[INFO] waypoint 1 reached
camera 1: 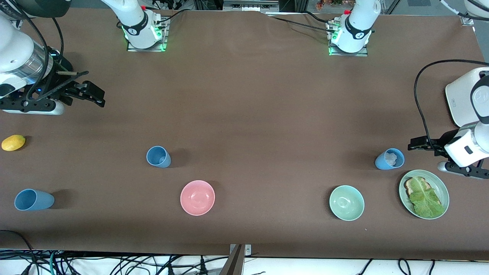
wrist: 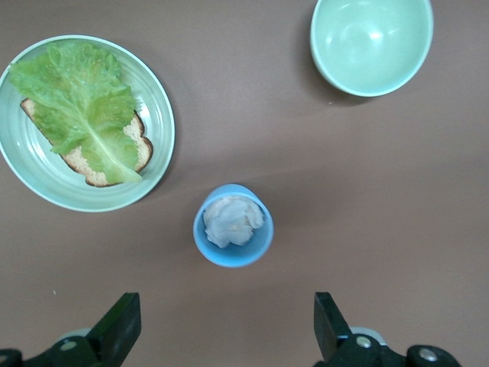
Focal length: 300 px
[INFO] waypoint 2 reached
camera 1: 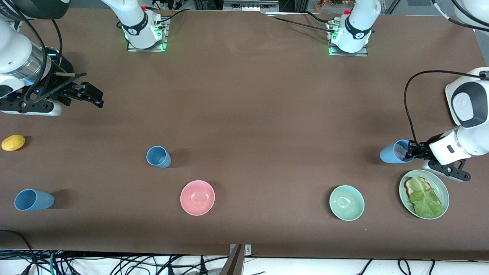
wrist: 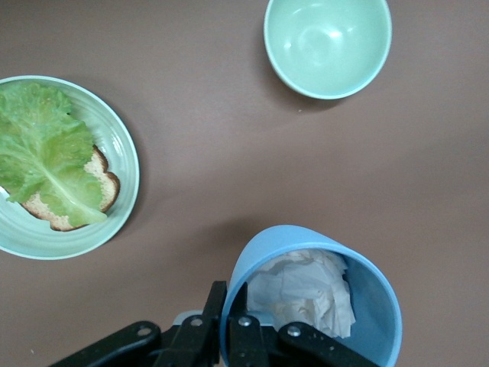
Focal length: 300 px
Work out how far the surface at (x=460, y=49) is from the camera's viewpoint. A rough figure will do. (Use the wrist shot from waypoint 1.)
0.38 meters.
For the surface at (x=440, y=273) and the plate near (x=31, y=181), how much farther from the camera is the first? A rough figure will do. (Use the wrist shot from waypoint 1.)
0.10 meters.
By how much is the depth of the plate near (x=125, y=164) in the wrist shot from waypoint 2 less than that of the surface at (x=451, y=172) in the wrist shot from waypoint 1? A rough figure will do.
0.07 meters.
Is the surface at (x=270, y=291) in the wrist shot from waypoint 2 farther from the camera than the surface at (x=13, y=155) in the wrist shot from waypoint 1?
No.
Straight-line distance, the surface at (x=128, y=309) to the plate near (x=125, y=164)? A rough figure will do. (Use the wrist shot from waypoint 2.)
0.19 meters.
